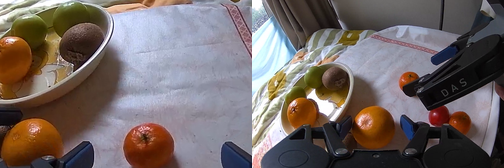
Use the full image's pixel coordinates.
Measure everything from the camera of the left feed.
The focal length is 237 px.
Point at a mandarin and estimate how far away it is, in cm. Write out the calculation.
Location: (149, 146)
Endpoints: (124, 155), (172, 138)
Span in the image = sqrt((172 - 124)**2 + (155 - 138)**2) = 51 px
Real span ~ 3.9 cm
Distance from the camera = focal length * real span / span in the image = 237 * 3.9 / 51 = 18.1 cm
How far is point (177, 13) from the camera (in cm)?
34.0
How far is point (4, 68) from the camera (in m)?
0.239
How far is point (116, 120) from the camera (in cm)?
22.3
